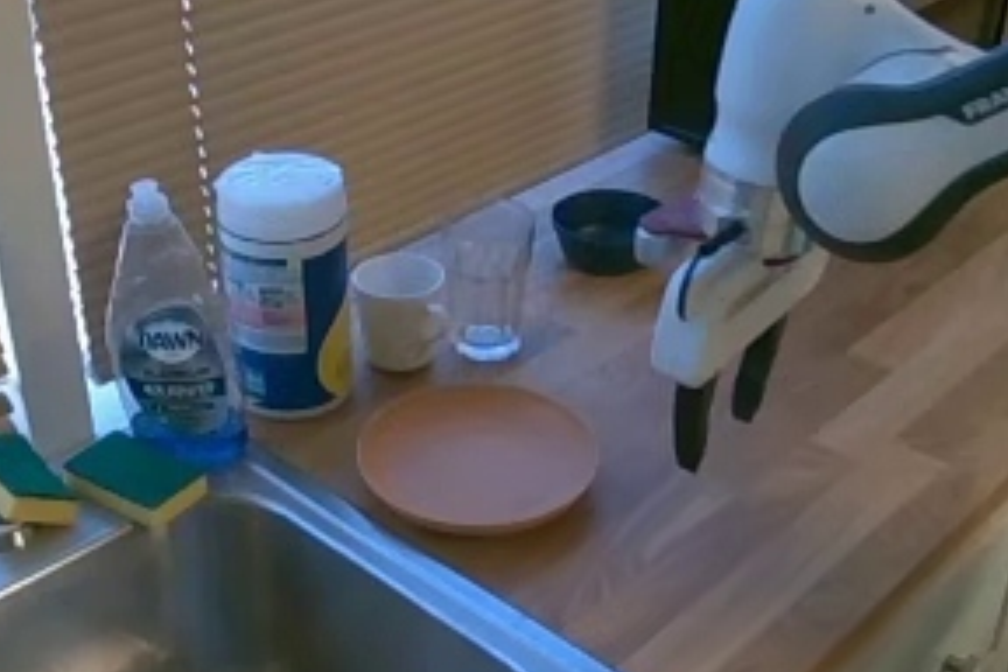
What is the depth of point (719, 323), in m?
0.900
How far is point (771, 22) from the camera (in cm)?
83.7
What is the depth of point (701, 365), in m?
0.902
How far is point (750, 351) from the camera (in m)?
1.031
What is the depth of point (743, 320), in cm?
93.3
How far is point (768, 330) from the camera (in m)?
1.014
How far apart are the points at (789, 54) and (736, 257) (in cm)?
13.5
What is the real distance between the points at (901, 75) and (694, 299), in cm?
18.4
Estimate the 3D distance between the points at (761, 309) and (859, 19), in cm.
21.3
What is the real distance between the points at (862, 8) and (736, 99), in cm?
9.0
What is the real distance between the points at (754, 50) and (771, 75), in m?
0.018
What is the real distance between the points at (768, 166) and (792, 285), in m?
0.138
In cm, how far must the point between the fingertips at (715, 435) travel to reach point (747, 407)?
4.1
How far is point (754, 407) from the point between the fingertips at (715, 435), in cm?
4.2
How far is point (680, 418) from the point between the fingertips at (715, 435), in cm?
6.8
